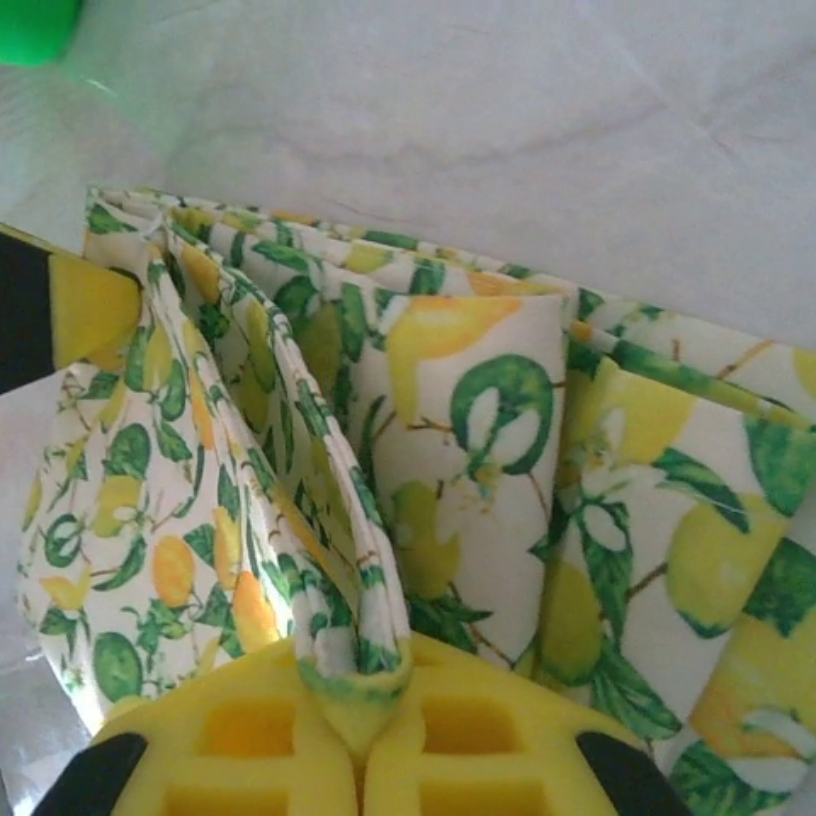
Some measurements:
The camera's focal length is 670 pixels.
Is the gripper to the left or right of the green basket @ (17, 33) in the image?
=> right
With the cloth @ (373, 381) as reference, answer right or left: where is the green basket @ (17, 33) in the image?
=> left
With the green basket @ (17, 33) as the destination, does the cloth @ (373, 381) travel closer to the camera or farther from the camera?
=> farther
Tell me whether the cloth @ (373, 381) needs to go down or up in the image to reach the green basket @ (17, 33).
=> up
